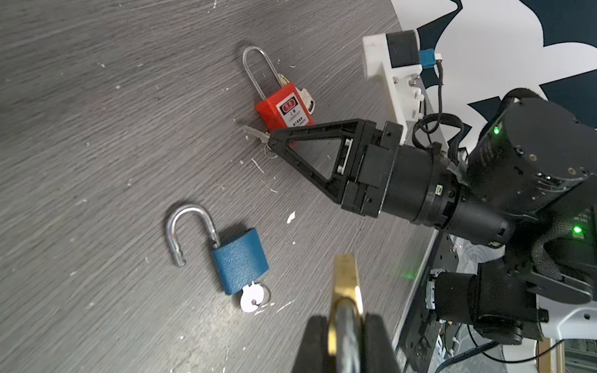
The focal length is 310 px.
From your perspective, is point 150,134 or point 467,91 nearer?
point 150,134

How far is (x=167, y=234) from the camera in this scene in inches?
9.03

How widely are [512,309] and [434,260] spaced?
0.129 metres

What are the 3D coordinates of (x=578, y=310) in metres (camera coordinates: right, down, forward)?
(0.297, 0.123, 0.303)

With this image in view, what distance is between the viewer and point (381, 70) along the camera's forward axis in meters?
0.242

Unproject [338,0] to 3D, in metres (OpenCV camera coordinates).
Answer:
(0.054, -0.229, 0.388)

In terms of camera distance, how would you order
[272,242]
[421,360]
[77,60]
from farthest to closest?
1. [421,360]
2. [272,242]
3. [77,60]

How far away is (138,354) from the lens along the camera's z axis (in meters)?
0.218

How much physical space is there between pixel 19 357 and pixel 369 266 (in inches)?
11.58

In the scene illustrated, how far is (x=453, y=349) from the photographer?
19.10 inches

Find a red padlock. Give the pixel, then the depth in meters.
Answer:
[285, 115], 0.285 meters

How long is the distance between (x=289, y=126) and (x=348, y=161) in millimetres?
77

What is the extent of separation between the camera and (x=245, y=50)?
285 millimetres

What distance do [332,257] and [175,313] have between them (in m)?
0.158

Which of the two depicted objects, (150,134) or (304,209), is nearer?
(150,134)

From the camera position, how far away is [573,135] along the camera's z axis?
16.3 cm

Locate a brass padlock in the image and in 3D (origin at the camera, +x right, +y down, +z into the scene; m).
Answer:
(344, 283), at (0.014, 0.026, 0.094)

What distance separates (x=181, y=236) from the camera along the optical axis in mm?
239

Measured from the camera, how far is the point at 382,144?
8.54 inches
